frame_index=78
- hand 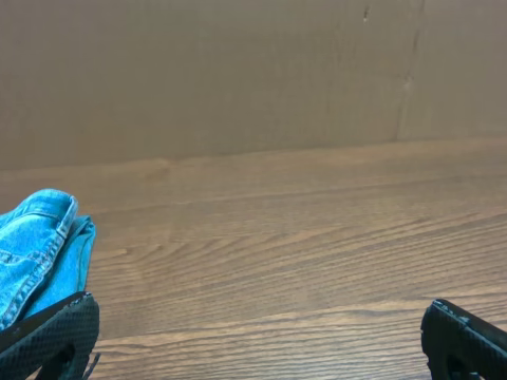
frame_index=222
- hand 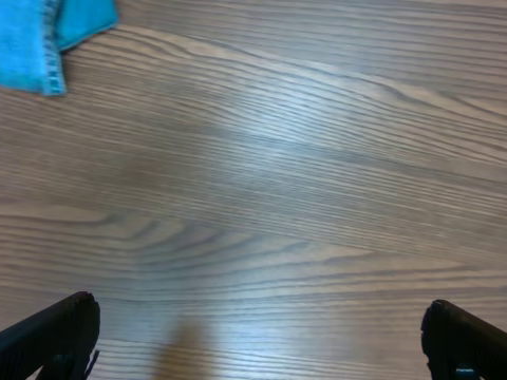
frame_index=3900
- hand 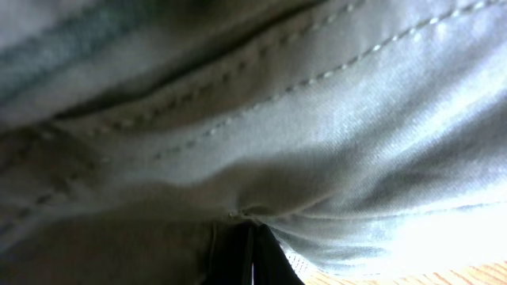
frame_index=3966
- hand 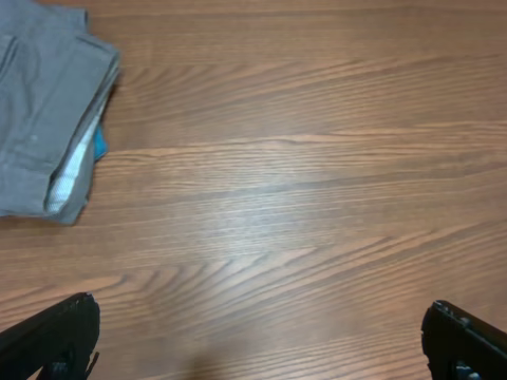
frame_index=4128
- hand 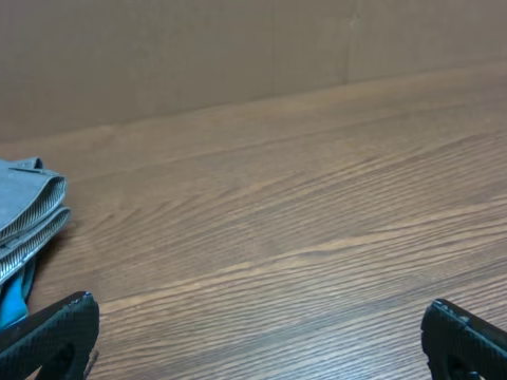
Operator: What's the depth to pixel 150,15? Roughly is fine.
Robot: about 20 inches
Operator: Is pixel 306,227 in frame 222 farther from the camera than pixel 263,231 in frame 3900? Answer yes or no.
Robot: yes
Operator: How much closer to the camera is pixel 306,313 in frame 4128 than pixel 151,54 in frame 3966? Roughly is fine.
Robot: 9 inches
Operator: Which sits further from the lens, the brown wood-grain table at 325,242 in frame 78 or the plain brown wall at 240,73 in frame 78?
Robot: the plain brown wall
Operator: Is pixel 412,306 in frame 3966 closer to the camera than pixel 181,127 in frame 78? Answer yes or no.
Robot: yes
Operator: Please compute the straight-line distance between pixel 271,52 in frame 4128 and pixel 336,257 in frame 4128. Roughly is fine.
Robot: about 16 inches
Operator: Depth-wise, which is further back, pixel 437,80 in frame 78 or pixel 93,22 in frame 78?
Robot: pixel 437,80 in frame 78
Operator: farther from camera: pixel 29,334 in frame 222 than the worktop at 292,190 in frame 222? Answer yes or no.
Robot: no
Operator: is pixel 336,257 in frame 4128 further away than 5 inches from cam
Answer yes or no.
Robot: yes
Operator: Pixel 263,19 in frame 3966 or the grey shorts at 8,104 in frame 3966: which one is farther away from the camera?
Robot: pixel 263,19 in frame 3966
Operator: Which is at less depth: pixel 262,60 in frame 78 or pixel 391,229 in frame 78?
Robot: pixel 391,229 in frame 78
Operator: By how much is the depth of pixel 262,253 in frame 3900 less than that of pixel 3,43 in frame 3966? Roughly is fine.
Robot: 12 inches
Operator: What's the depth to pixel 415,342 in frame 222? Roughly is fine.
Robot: about 14 inches
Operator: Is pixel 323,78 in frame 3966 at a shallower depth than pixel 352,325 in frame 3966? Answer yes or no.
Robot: no
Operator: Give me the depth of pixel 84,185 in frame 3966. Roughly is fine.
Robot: about 16 inches
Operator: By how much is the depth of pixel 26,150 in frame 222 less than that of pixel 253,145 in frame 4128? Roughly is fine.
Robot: 8 inches
